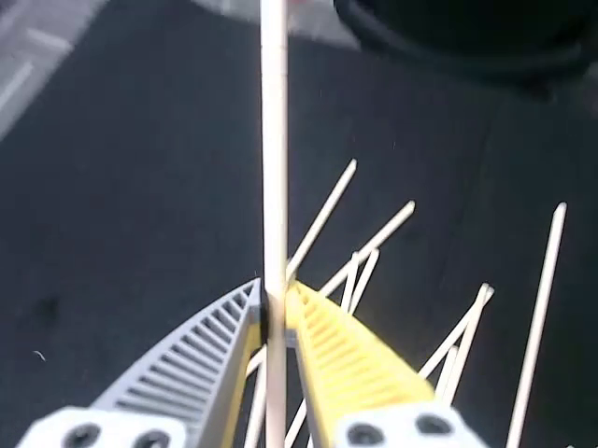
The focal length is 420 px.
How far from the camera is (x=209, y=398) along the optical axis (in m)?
0.09

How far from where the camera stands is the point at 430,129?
13.75 inches

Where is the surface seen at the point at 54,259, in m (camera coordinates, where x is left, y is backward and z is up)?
(0.186, -0.339, -0.033)

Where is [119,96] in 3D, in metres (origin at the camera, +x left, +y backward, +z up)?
(0.154, -0.386, 0.111)

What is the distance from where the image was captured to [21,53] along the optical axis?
1330 mm

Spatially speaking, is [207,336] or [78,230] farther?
[78,230]

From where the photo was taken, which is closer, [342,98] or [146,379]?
[146,379]

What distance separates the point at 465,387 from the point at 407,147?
18.2cm

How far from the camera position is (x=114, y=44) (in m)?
0.41

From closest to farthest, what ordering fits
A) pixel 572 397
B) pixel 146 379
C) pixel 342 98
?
pixel 146 379, pixel 572 397, pixel 342 98

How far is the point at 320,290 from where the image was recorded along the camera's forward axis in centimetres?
31.3

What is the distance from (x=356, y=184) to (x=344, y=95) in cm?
8.4

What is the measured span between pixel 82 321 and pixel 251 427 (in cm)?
14.9

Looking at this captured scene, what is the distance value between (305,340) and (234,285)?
0.22 metres

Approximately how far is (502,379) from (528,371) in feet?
0.06

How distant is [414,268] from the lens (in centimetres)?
31.2

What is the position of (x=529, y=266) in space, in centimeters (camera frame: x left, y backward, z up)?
(-17.3, -30.6, -3.4)

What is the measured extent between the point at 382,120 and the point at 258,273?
0.16 meters

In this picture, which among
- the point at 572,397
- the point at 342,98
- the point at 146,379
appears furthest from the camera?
the point at 342,98

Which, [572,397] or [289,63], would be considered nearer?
[572,397]

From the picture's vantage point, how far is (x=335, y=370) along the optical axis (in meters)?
0.09

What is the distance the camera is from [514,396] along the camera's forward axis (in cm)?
27.8

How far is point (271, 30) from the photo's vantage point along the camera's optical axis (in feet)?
0.37
